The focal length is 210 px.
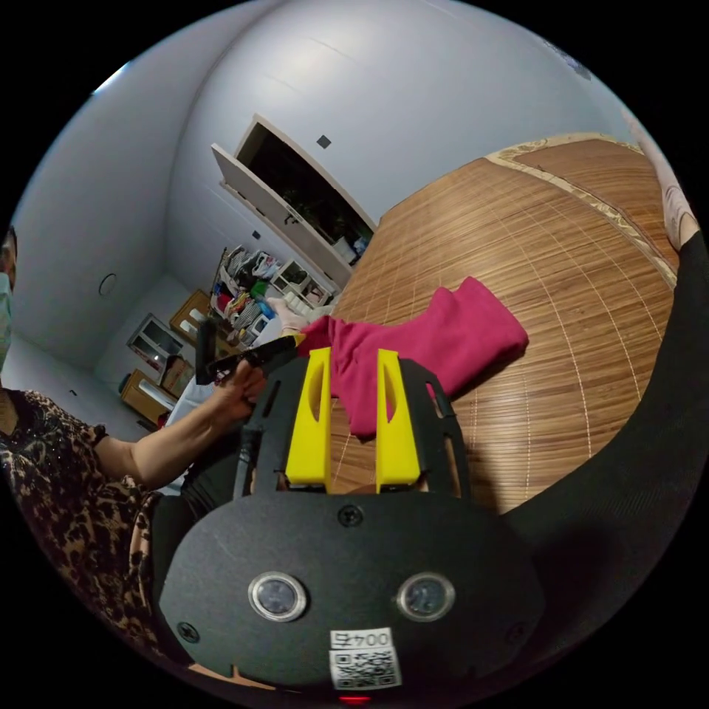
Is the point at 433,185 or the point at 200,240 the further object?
the point at 200,240

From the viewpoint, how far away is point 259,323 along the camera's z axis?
103.96 inches

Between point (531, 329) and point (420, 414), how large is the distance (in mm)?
248

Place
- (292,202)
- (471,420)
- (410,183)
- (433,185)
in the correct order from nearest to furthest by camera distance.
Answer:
(471,420) → (433,185) → (410,183) → (292,202)

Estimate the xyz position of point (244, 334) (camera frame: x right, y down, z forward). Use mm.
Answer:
(-1530, -353, 2631)

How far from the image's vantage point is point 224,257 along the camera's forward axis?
9.345 feet

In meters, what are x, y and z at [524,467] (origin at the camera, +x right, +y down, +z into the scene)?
(0.165, 0.105, 0.142)

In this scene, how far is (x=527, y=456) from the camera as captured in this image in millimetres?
146

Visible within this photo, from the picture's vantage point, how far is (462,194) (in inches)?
23.94

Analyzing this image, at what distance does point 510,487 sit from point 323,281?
309.9cm

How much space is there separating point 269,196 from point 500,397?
2.23 metres

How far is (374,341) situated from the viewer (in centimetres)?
35.8

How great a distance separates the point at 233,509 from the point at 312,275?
3111 millimetres

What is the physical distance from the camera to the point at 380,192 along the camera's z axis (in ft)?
5.27

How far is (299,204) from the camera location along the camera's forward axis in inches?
107.82

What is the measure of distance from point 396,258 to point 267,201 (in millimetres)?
1926

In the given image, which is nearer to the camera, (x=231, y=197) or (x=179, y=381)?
(x=231, y=197)

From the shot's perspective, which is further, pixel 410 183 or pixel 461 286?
pixel 410 183

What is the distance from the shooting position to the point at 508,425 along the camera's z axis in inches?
6.98

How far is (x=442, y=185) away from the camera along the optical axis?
2.809 ft

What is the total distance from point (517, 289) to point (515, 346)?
12.6 centimetres

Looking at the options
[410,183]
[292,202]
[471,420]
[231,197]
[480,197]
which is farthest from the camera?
[292,202]

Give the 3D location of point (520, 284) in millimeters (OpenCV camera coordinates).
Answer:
(261, -118, 251)
